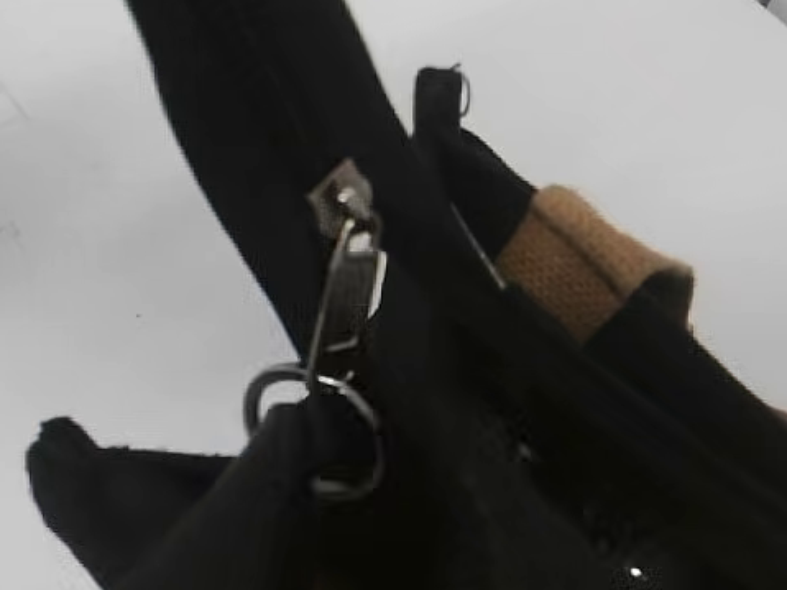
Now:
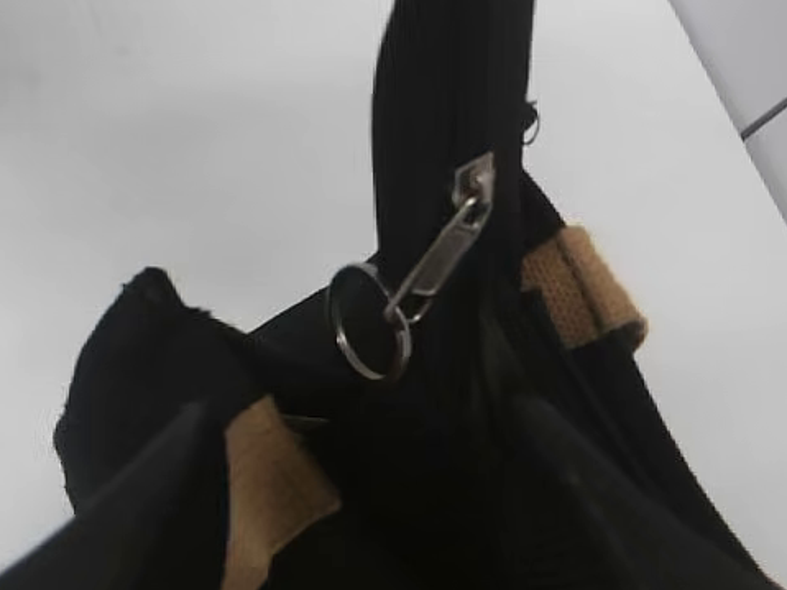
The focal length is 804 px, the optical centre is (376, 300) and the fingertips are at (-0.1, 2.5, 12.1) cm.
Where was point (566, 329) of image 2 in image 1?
[584, 306]
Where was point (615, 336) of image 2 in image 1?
[642, 296]
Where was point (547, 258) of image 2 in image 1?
[534, 234]
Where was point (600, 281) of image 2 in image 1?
[599, 240]
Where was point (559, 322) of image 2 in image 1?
[574, 301]
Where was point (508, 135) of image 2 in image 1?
[375, 126]
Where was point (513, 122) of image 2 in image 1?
[372, 108]
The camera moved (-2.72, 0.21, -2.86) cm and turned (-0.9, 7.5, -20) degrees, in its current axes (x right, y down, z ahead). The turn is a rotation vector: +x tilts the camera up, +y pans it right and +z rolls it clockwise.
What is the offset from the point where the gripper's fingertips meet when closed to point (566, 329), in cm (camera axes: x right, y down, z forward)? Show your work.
Match in image 1: (584, 306)
Lens distortion: small
Without the rotation = (584, 306) rotated by (0.9, -7.5, 20) degrees = (465, 345)
Shift in x = 465 - 566 = -101 px
Pixels from centre = 465 - 376 = 89 px
Depth = (focal length · move right - pixels from centre · move ahead) / shift = (804 · (-2.72) - 89 · (-2.86)) / (-101) = (-2186.88 - (-254.54)) / (-101) = -1932.34 / (-101) = 19.1 cm
Right of the camera = (x - centre x) · depth / focal length = (566 - 376) · 19.1 / 804 = 4.5 cm
Down from the camera = (y - centre y) · depth / focal length = (329 - 300) · 19.1 / 804 = 0.7 cm
From the fingertips = (right, down, depth) - fingertips = (4.5, 0.7, 19.1) - (-0.1, 2.5, 12.1) = (4.6, -1.8, 7.0) cm
Between the fingers? no
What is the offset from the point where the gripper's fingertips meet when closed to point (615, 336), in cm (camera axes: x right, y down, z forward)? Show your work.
Match in image 1: (642, 296)
Lens distortion: small
Without the rotation = (642, 296) rotated by (0.9, -7.5, 20) degrees = (519, 354)
Shift in x = 519 - 615 = -96 px
Pixels from centre = 519 - 376 = 143 px
Depth = (focal length · move right - pixels from centre · move ahead) / shift = (804 · (-2.72) - 143 · (-2.86)) / (-96) = (-2186.88 - (-408.98)) / (-96) = -1777.9 / (-96) = 18.5 cm
Right of the camera = (x - centre x) · depth / focal length = (615 - 376) · 18.5 / 804 = 5.5 cm
Down from the camera = (y - centre y) · depth / focal length = (336 - 300) · 18.5 / 804 = 0.8 cm
From the fingertips = (right, down, depth) - fingertips = (5.5, 0.8, 18.5) - (-0.1, 2.5, 12.1) = (5.6, -1.7, 6.4) cm
Between the fingers? no
